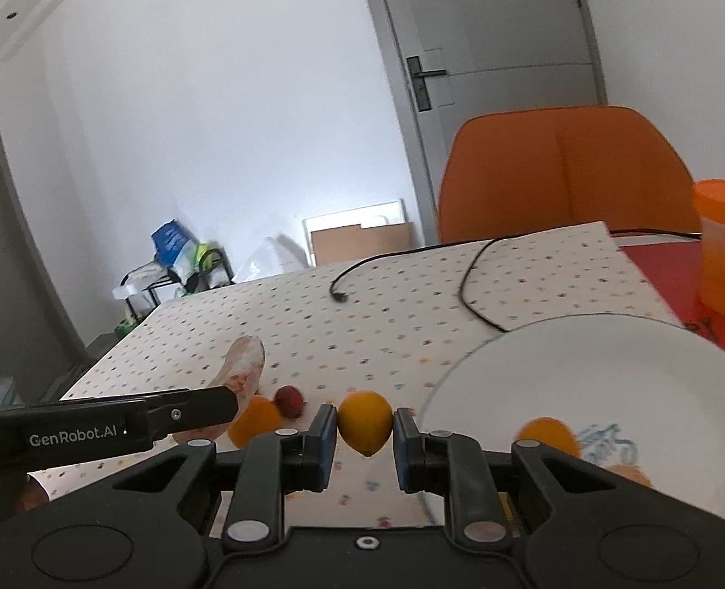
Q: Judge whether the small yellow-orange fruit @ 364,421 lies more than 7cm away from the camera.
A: Yes.
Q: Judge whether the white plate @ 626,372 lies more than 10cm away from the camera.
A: Yes.
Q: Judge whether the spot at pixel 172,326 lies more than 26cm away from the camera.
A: Yes.
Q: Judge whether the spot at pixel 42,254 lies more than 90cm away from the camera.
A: Yes.
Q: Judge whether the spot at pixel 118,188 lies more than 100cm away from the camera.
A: Yes.
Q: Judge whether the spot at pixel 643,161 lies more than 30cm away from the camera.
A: Yes.
